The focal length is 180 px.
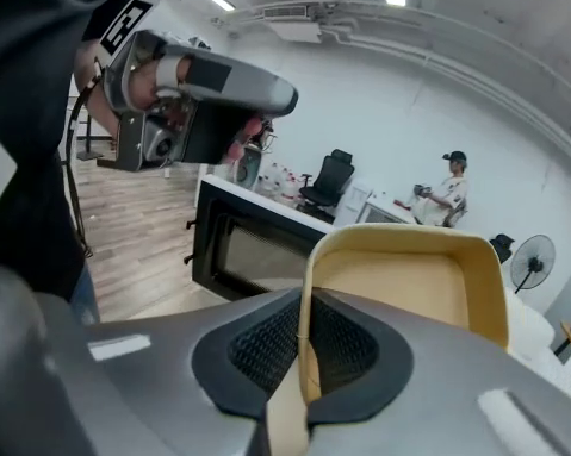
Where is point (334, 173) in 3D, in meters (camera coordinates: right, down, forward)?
(0.769, -0.870, 2.689)

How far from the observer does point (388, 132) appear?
226.0cm

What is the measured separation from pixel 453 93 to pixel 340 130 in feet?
6.398

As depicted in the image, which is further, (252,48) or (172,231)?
(252,48)

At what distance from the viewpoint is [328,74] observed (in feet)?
7.984

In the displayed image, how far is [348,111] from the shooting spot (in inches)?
97.38

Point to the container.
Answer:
[408,276]

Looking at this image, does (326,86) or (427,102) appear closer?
(427,102)

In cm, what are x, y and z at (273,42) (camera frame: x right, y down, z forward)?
(-41.6, -396.6, 272.5)

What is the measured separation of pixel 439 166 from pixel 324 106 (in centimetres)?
214.5

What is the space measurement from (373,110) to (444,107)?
3.671 ft

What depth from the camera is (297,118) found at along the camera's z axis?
295.1 centimetres

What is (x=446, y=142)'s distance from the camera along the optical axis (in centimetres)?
182.1

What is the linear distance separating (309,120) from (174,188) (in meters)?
2.551

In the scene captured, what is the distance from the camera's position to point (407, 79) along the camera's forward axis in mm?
1819

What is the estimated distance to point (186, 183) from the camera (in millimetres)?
2867

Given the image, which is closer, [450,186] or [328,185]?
[450,186]

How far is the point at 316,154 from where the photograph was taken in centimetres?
295.2
